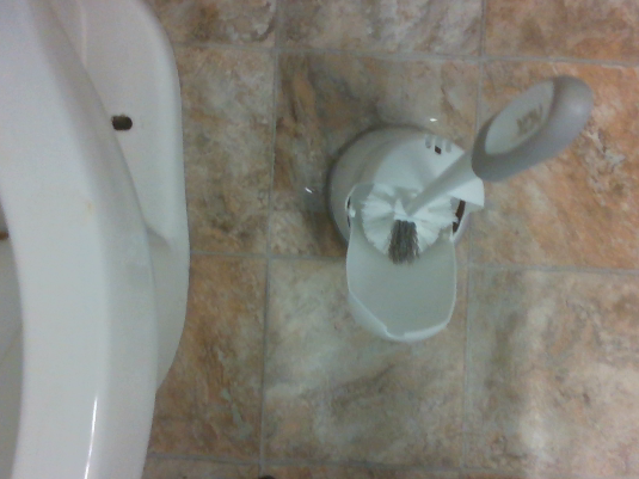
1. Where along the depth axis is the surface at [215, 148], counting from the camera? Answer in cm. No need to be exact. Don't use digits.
Seventy-four centimetres
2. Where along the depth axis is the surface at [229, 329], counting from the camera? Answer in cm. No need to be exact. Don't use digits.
Seventy-five centimetres
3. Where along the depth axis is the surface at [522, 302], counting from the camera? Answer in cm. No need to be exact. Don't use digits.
Seventy-five centimetres
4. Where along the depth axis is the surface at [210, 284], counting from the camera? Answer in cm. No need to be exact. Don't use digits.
Seventy-five centimetres
